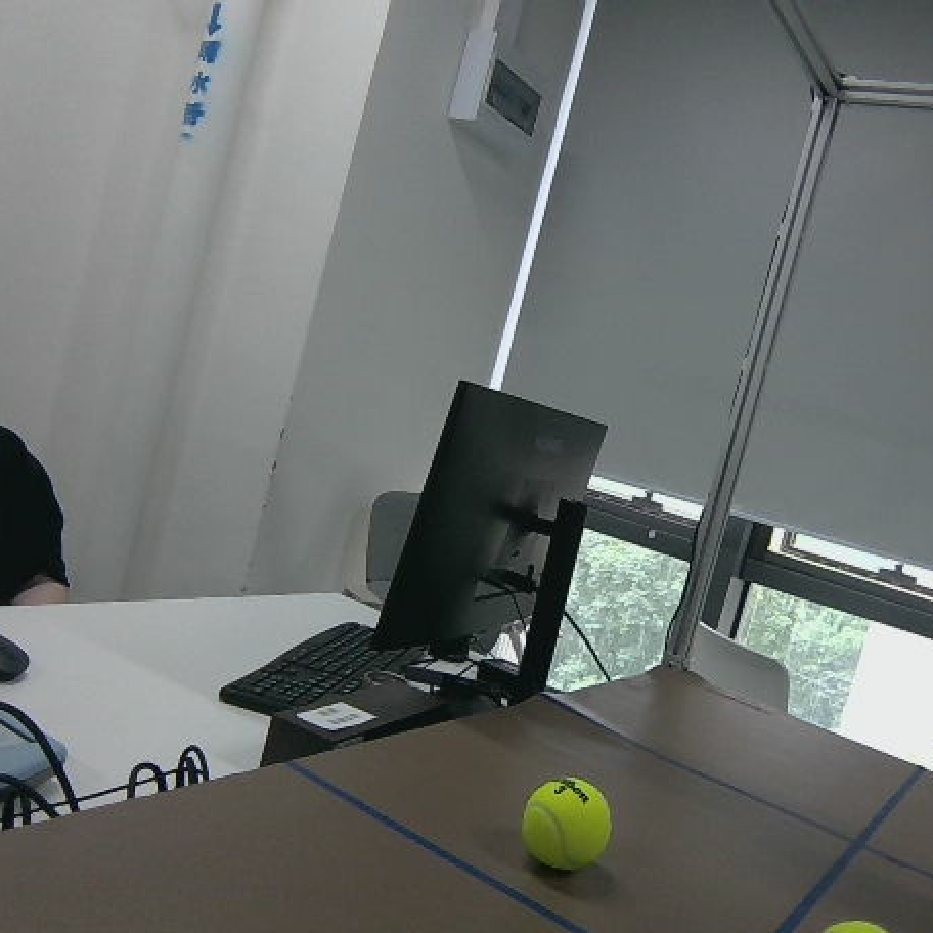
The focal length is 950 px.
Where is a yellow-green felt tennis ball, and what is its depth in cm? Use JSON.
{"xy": [565, 819], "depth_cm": 71.0}
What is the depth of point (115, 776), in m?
0.896
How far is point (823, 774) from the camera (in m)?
1.147
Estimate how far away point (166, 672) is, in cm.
118.9
